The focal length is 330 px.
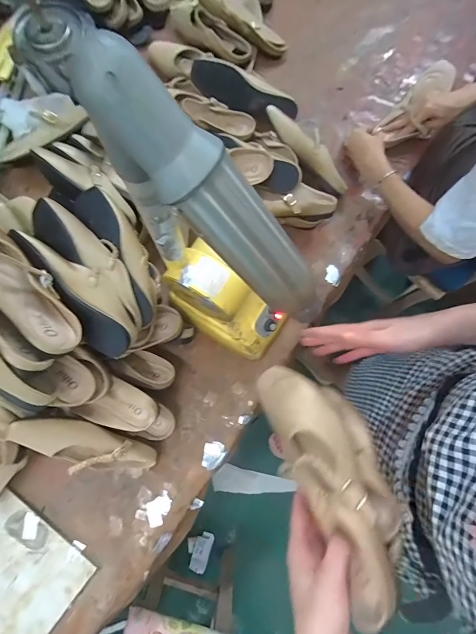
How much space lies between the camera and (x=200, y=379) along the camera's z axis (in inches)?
24.88

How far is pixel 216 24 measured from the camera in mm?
717

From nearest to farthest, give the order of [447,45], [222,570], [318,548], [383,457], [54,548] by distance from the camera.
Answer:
[318,548] < [383,457] < [54,548] < [447,45] < [222,570]

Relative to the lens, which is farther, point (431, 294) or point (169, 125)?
point (431, 294)

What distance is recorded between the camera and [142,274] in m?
0.506

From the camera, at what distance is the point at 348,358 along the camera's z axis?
485 mm

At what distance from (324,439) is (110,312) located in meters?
0.317

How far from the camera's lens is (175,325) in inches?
21.90

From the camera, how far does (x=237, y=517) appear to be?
129.8cm

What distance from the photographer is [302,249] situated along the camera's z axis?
27.32 inches

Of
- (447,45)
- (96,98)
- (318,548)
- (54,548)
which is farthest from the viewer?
(447,45)

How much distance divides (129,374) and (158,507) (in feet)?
0.788

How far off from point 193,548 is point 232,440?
894 mm

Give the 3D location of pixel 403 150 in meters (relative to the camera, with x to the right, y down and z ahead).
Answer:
(0.361, -0.364, 0.726)

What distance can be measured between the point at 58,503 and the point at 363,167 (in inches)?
33.77

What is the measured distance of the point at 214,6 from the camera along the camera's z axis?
703mm

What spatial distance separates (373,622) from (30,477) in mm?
560

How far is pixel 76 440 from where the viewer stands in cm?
48.0

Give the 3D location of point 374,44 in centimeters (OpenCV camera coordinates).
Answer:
(31.8, -63.6, 78.1)

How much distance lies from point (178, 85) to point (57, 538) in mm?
902

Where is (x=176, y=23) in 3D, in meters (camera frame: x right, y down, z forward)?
(-0.142, -0.679, 0.774)

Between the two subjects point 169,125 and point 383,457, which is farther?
point 383,457

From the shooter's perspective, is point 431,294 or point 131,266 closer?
point 131,266
